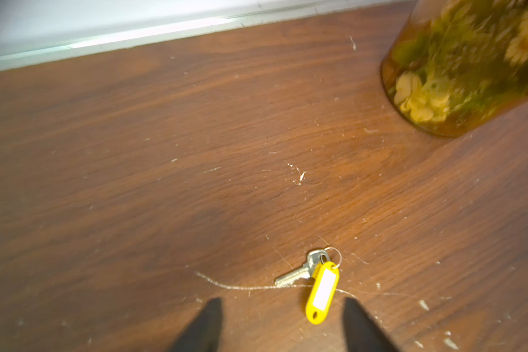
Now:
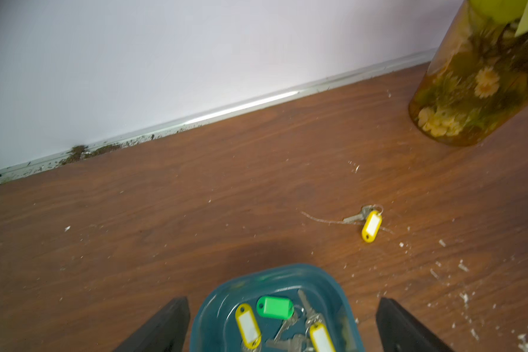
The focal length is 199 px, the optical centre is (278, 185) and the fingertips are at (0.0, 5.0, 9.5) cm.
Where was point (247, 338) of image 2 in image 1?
out of view
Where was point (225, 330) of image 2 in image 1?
out of view
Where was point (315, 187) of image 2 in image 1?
[226, 217]
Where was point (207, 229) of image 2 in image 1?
out of view
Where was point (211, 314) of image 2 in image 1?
out of view
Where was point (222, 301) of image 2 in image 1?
out of view
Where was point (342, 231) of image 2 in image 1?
[273, 306]
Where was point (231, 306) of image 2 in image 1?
out of view
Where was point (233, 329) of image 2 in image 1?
out of view
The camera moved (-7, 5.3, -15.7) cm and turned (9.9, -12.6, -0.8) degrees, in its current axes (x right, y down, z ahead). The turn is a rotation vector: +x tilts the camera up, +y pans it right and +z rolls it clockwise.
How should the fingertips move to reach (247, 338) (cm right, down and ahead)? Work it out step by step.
Match in image 1: out of view, so can't triangulate
Depth ≈ 23.6 cm
Right of the camera ≈ -3.6 cm
Down from the camera ≈ 17.0 cm
Offset = (right, down, depth) - fingertips = (-3.6, 17.0, 23.6) - (0.0, 5.0, 9.5) = (-3.6, 12.0, 14.1) cm
Between the fingers? no
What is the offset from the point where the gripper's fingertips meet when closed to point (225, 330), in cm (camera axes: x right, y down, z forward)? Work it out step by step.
Match in image 1: out of view, so can't triangulate
Depth ≈ 24.3 cm
Right of the camera ≈ -6.4 cm
Down from the camera ≈ 16.6 cm
Offset = (right, down, depth) - fingertips = (-6.4, 16.6, 24.3) - (0.0, 5.0, 9.5) = (-6.4, 11.6, 14.8) cm
Between the fingers? no
